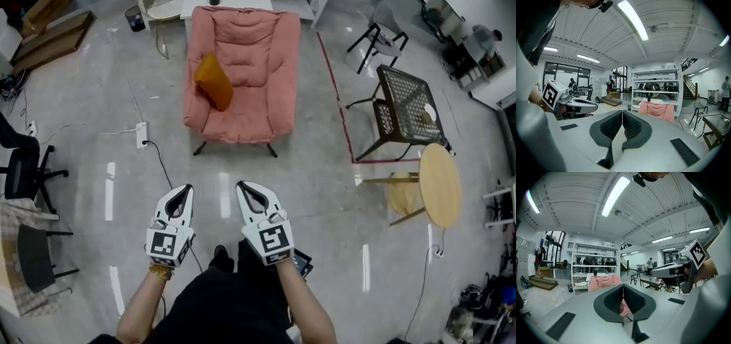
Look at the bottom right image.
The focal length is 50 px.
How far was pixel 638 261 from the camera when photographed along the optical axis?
18.770ft

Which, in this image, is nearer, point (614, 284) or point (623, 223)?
point (614, 284)

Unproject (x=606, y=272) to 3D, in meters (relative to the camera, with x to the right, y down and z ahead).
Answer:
(-0.940, 0.730, 2.618)

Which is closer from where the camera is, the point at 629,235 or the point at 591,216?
the point at 591,216

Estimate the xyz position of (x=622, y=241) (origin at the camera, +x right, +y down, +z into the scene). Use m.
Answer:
(-0.039, -1.184, 3.325)

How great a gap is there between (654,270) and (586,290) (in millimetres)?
2372

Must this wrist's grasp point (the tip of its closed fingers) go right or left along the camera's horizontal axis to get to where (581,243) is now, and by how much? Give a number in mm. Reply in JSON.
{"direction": "left", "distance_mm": 1608}

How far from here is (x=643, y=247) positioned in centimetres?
456.2

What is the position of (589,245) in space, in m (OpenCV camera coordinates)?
(-1.453, -0.564, 1.911)

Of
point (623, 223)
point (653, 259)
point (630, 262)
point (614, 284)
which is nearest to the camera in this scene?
point (614, 284)

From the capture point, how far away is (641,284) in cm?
260.7

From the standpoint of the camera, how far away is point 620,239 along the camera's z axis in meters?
3.211

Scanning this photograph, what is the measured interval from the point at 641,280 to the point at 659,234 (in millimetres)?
2987

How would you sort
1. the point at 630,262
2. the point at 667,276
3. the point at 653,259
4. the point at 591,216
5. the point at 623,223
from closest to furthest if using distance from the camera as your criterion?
the point at 667,276, the point at 591,216, the point at 623,223, the point at 653,259, the point at 630,262

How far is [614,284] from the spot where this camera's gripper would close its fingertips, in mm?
1077

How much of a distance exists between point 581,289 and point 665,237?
462.8cm

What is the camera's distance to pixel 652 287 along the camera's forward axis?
1448 millimetres

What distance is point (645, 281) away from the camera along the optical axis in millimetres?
1343

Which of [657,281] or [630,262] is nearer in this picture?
[657,281]

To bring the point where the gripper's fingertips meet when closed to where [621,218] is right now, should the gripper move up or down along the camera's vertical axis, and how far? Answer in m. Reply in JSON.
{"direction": "up", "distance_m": 1.708}

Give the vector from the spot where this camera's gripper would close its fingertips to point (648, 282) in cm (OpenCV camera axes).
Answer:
(69.5, 61.2, 114.0)

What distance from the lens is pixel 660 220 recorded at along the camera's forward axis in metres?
1.375

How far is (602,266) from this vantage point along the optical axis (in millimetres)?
2004

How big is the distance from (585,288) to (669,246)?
6864mm

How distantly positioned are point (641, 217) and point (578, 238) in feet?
21.049

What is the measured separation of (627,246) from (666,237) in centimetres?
396.4

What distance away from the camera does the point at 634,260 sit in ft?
19.774
